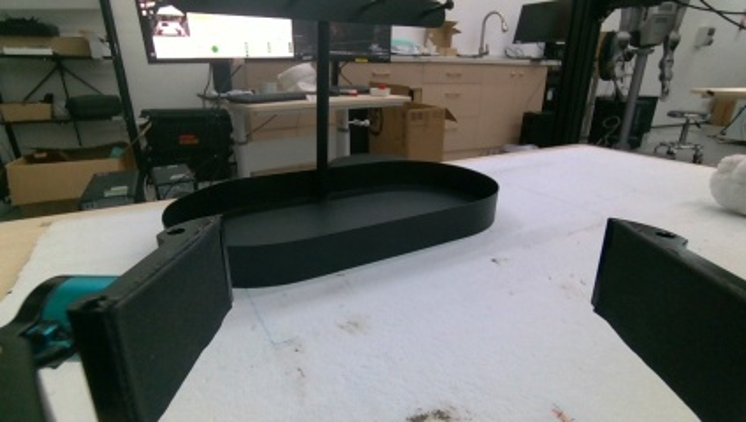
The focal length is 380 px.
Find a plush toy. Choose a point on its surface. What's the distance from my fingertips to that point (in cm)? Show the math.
Where the fingertips would meet: at (408, 232), depth ≈ 11.2 cm
Plush toy: at (729, 178), depth ≈ 37.6 cm
Forward = object depth - fingertip depth = 37.6 - 11.2 = 26.4 cm
Right of the fingertips ≈ 34.4 cm
Down from the fingertips ≈ -3.7 cm
Distance = sqrt(forward^2 + right^2 + down^2) = sqrt(26.4^2 + 34.4^2 + (-3.7)^2) = 43.5 cm
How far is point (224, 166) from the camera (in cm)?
278.1
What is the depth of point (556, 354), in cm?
19.1
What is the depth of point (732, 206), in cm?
38.3
